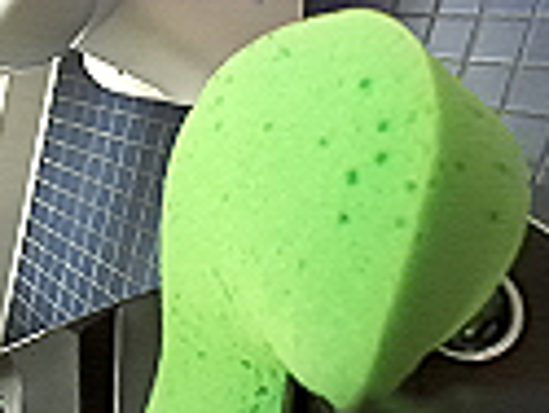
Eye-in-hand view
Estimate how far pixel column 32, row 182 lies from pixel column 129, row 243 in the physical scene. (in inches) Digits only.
16.1
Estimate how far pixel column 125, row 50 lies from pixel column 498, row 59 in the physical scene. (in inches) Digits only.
17.9
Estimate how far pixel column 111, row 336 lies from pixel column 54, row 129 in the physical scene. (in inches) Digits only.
27.2
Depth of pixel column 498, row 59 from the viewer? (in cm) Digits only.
45.8
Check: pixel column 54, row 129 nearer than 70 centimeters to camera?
nope
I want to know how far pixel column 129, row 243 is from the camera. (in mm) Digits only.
752
